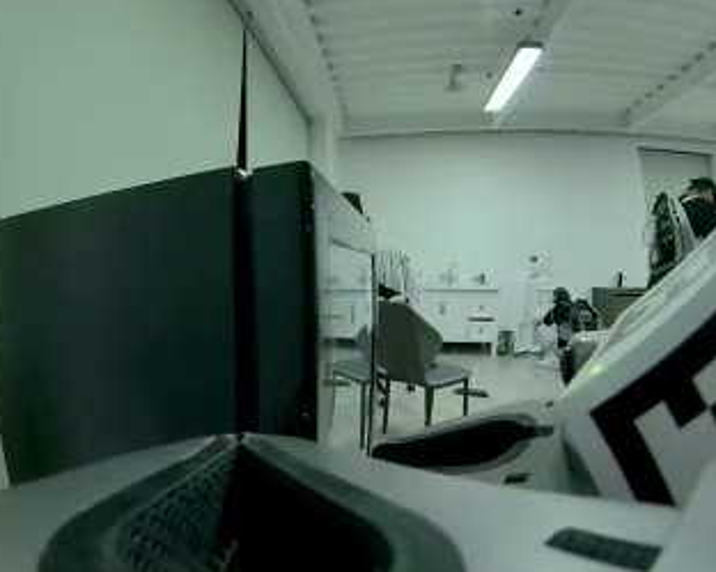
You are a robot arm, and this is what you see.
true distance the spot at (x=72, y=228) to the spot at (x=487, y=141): 17.6 feet.
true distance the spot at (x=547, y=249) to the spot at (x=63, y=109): 17.5 feet.
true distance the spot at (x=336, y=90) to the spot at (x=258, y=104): 6.6 feet.
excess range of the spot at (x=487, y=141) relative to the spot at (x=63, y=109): 13.5 feet.
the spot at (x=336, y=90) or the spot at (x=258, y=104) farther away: The spot at (x=336, y=90).
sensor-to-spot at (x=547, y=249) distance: 15.7 feet.
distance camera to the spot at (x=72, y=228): 0.7 feet.
